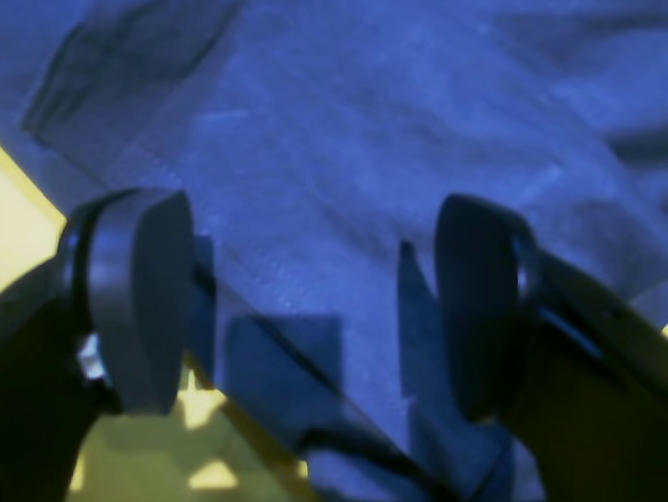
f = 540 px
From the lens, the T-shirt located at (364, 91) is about 15.7 cm away.
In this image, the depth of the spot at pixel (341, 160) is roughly 15.5 cm.
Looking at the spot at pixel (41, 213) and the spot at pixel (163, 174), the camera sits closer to the spot at pixel (163, 174).
